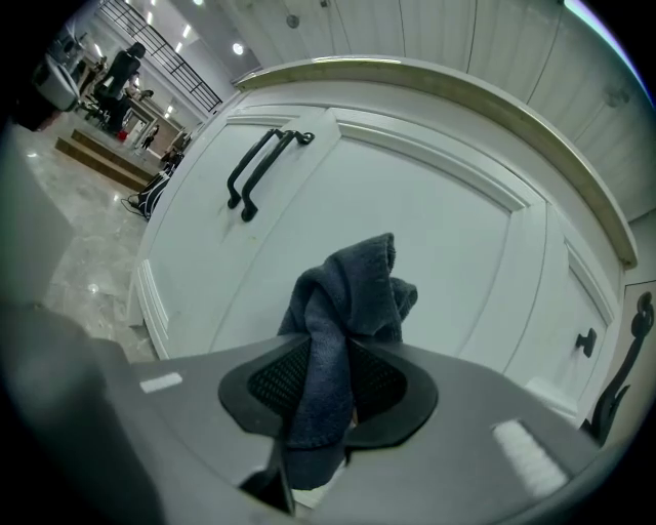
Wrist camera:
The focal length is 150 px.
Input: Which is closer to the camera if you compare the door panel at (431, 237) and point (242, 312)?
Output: door panel at (431, 237)
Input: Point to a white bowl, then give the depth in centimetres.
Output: Not in view.
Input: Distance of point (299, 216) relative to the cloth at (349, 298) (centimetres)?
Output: 8.3
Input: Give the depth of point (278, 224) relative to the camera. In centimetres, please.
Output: 13.6
